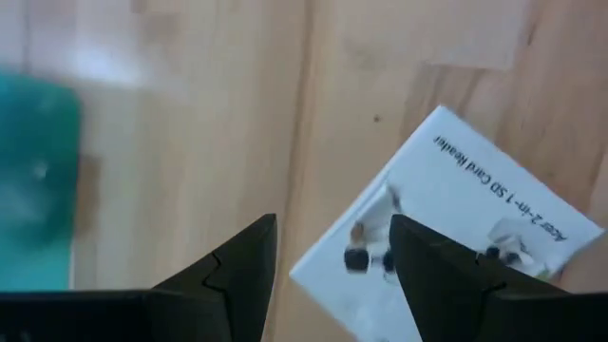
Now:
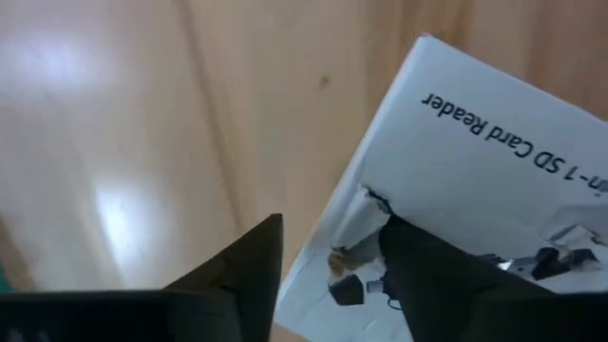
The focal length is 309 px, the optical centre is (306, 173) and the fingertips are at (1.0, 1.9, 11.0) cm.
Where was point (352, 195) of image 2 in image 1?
[379, 187]
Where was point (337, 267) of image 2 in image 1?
[356, 237]
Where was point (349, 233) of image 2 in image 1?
[369, 214]
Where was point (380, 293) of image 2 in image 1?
[379, 267]
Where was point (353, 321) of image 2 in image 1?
[355, 286]
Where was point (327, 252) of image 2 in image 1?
[351, 225]
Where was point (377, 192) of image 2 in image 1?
[394, 190]
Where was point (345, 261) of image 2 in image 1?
[362, 235]
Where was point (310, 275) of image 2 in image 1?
[333, 243]
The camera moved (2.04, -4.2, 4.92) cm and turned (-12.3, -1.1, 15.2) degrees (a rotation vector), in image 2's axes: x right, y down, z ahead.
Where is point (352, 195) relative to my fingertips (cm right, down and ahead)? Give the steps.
Match in image 1: (379, 187)
Lens distortion: small
With the camera's turn undone = (379, 187) rotated by (12.3, 1.1, -15.2) degrees = (379, 100)
Shift in y = 100 − 195 = -95 px
Pixels from centre = 100 − 173 = -73 px
Depth = (focal length × move down − pixels from centre × move ahead) ÷ shift = (309 × (-4.2) − (-73) × 4.92) ÷ (-95) = (-1297.8 − (-359.16)) ÷ (-95) = -938.64 ÷ (-95) = 9.9 cm
Right of the camera = (x − centre x) × depth ÷ focal length = (352 − 306) × 9.9 ÷ 309 = 1.5 cm
Down from the camera = (y − centre y) × depth ÷ focal length = (195 − 173) × 9.9 ÷ 309 = 0.7 cm
From the fingertips = (right, down, depth) − fingertips = (1.5, 0.7, 9.9) − (1.0, 1.9, 11.0) = (0.5, -1.2, -1.1) cm
Between the fingers? maybe
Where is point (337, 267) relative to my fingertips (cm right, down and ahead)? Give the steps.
Match in image 1: (356, 237)
Lens distortion: small
With the camera's turn undone = (356, 237) rotated by (12.3, 1.1, -15.2) degrees = (367, 155)
Shift in y = 155 − 267 = -112 px
Pixels from centre = 155 − 173 = -18 px
Depth = (focal length × move down − pixels from centre × move ahead) ÷ shift = (309 × (-4.2) − (-18) × 4.92) ÷ (-112) = (-1297.8 − (-88.56)) ÷ (-112) = -1209.24 ÷ (-112) = 10.8 cm
Right of the camera = (x − centre x) × depth ÷ focal length = (337 − 306) × 10.8 ÷ 309 = 1.1 cm
Down from the camera = (y − centre y) × depth ÷ focal length = (267 − 173) × 10.8 ÷ 309 = 3.3 cm
From the fingertips = (right, down, depth) − fingertips = (1.1, 3.3, 10.8) − (1.0, 1.9, 11.0) = (0.1, 1.4, -0.2) cm
Between the fingers? maybe
